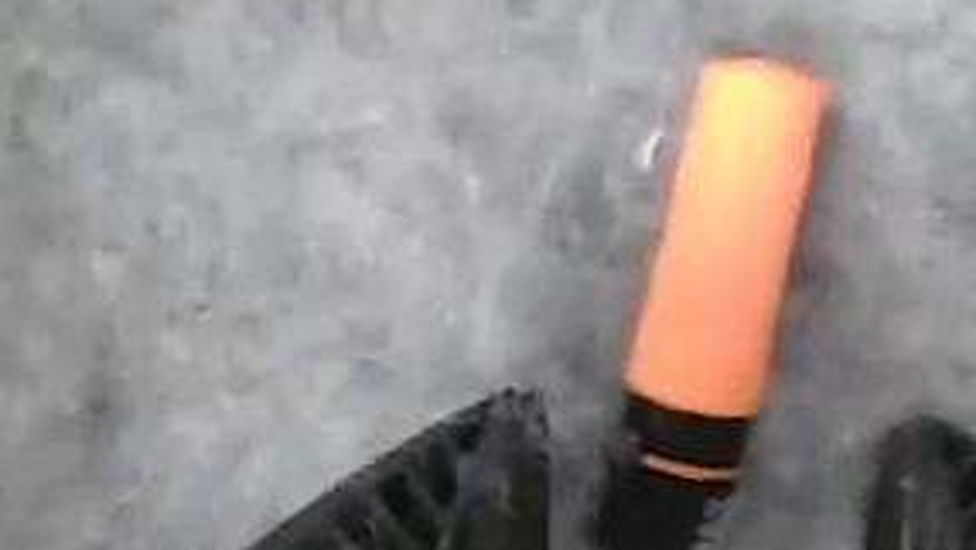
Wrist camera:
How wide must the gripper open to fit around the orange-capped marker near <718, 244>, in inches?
0.4in

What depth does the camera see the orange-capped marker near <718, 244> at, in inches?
4.5in

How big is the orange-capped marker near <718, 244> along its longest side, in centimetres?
2.7cm

